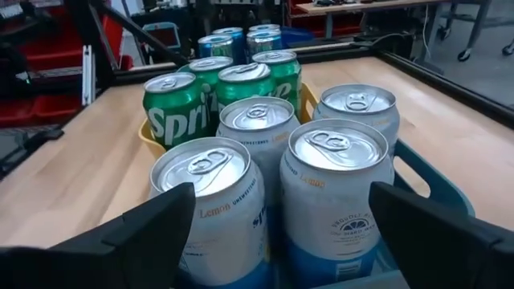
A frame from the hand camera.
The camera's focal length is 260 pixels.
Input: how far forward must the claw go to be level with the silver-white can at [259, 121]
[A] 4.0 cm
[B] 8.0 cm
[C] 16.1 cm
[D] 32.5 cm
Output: B
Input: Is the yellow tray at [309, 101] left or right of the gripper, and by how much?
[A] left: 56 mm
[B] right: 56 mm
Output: B
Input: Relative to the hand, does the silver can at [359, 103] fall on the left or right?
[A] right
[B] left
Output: A
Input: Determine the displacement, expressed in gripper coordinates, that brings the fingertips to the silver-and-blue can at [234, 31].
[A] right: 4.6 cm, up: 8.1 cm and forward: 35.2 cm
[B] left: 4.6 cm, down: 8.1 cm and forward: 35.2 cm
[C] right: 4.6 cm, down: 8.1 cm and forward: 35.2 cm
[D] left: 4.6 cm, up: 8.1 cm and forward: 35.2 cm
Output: D
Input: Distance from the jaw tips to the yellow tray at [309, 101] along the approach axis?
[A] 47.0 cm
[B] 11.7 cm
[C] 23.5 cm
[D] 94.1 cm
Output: C
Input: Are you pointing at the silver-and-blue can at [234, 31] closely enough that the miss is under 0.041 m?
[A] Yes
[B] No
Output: B
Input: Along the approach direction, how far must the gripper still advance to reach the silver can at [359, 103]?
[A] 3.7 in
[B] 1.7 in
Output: A
